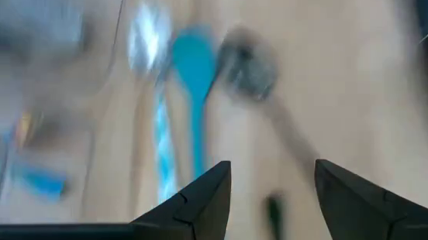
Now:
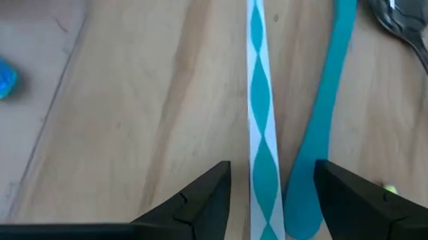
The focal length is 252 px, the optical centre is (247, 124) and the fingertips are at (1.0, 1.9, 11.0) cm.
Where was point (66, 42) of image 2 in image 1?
[85, 160]
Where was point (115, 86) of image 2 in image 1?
[110, 179]
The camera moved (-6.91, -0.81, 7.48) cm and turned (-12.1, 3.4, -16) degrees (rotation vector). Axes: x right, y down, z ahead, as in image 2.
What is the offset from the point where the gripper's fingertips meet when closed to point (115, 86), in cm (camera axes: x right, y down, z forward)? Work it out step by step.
Match in image 1: (110, 179)
Lens distortion: too large to triangulate
Estimated depth ≈ 11.5 cm
Right of the camera = (x - centre x) · depth / focal length = (115 - 247) · 11.5 / 252 = -6.0 cm
Down from the camera = (y - centre y) · depth / focal length = (86 - 124) · 11.5 / 252 = -1.7 cm
From the fingertips = (right, down, depth) - fingertips = (-6.0, -1.7, 11.5) - (1.0, 1.9, 11.0) = (-7.0, -3.6, 0.5) cm
Between the fingers? no
